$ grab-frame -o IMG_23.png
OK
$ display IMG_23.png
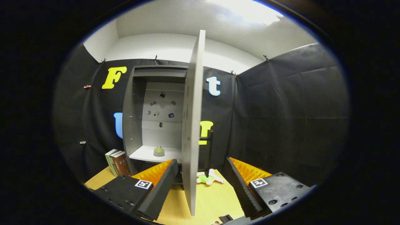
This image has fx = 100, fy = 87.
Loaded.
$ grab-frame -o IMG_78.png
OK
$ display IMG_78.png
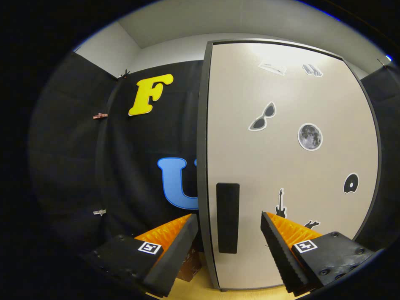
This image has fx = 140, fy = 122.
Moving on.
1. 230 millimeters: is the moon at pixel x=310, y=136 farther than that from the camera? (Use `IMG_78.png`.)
Nope.
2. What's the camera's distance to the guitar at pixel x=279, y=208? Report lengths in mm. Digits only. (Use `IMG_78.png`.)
160
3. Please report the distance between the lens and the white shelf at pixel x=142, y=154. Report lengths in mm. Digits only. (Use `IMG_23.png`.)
545
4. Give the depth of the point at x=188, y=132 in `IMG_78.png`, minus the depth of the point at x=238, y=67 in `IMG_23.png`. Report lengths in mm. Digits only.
-727
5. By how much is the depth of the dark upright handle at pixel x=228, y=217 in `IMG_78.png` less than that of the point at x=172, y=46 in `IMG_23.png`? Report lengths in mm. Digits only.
880
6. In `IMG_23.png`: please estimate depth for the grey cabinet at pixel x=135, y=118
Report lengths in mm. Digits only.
602
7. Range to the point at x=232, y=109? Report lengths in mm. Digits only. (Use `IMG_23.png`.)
1319
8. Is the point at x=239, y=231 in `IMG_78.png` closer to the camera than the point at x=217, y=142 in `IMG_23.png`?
Yep.
